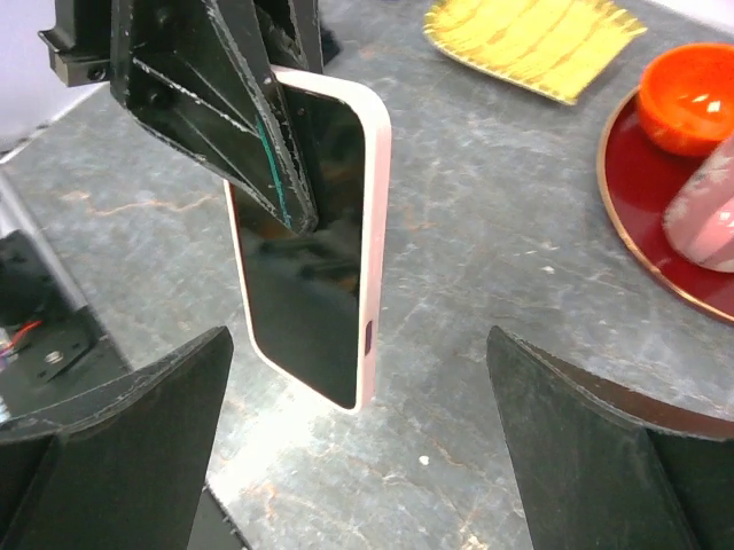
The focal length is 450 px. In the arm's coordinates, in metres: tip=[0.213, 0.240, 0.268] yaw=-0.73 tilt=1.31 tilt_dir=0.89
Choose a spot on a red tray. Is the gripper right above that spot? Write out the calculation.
Red tray: pixel (640, 178)
Where the gripper would land: (413, 428)
Gap right in the picture: about 0.230 m
Gap up in the picture: about 0.222 m
Picture right, in the arm's axes = (cos(yaw), sin(yaw)) = (cos(-0.73), sin(-0.73)) = (0.745, -0.667)
Picture up, in the arm's axes = (-sin(yaw), cos(yaw)) = (0.667, 0.745)
Move = gap right * picture right + gap up * picture up = 0.230 * (0.745, -0.667) + 0.222 * (0.667, 0.745) = (0.319, 0.012) m
Goal = tip + move = (0.213, 0.240) + (0.319, 0.012) = (0.532, 0.252) m
Distance to move = sqrt(0.319^2 + 0.012^2) = 0.319 m
Lined up (within 0.02 m)? 0.319 >= 0.02, so no
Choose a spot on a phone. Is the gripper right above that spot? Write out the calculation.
Phone: pixel (310, 285)
Where the gripper would land: (413, 428)
Gap right in the picture: about -0.025 m
Gap up in the picture: about 0.031 m
Picture right, in the arm's axes = (cos(yaw), sin(yaw)) = (cos(-0.73), sin(-0.73)) = (0.745, -0.667)
Picture up, in the arm's axes = (-sin(yaw), cos(yaw)) = (0.667, 0.745)
Move = gap right * picture right + gap up * picture up = -0.025 * (0.745, -0.667) + 0.031 * (0.667, 0.745) = (0.002, 0.040) m
Goal = tip + move = (0.213, 0.240) + (0.002, 0.040) = (0.215, 0.280) m
Distance to move = sqrt(0.002^2 + 0.040^2) = 0.040 m
Lined up (within 0.02 m)? 0.040 >= 0.02, so no
